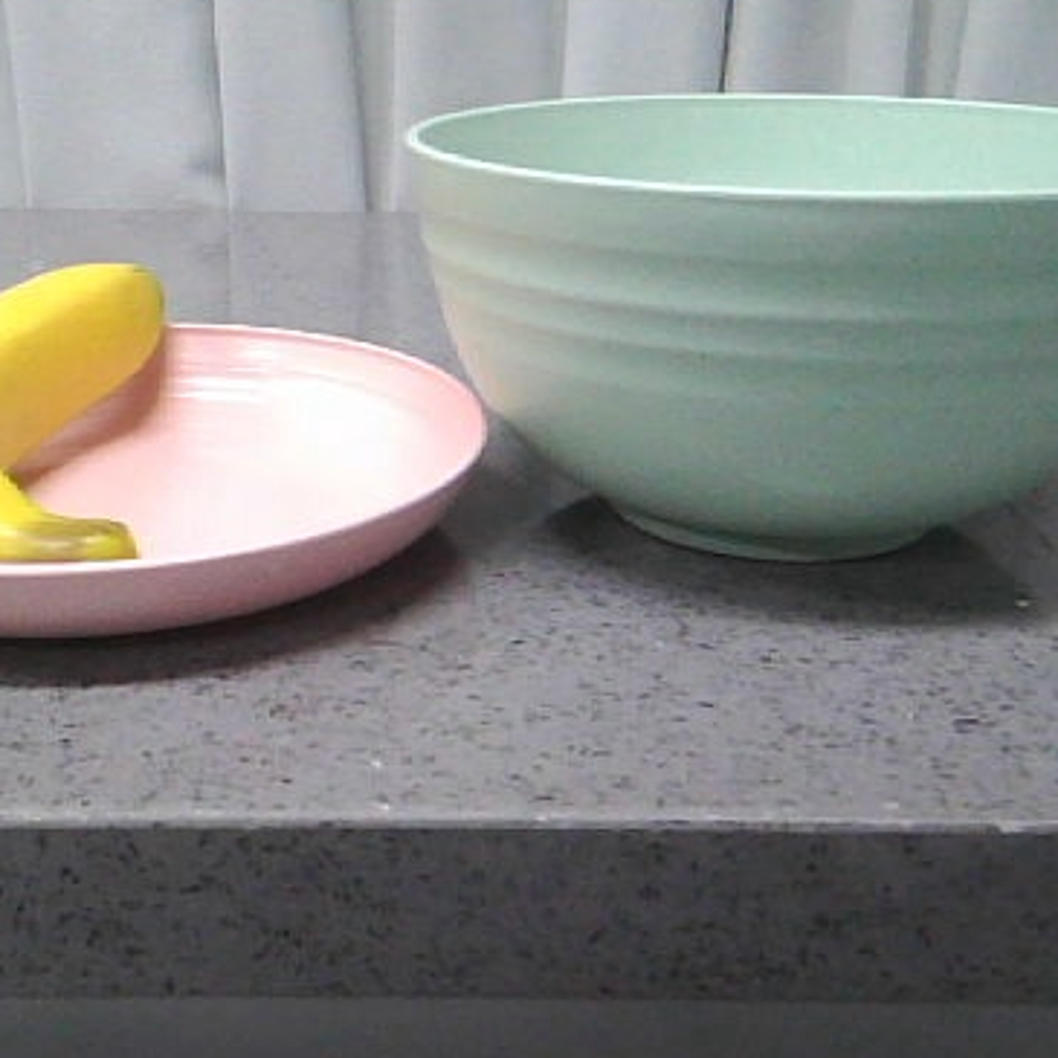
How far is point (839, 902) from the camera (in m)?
0.256
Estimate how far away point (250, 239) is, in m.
0.842
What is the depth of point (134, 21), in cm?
79.6
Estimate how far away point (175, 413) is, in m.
0.451
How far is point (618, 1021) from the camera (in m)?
0.293
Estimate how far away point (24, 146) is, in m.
0.828
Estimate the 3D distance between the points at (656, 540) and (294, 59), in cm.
53.5
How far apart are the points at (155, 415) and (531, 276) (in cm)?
17.9
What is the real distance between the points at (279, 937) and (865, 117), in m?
0.319
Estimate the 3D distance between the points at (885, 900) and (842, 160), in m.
0.270
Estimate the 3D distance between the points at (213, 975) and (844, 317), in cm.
17.4
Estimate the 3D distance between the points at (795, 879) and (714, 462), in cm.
9.5
